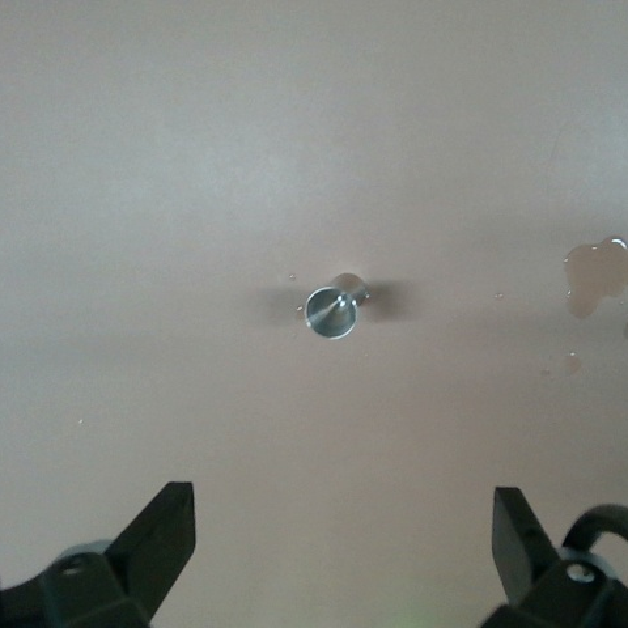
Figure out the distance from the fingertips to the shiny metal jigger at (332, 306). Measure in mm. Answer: 316
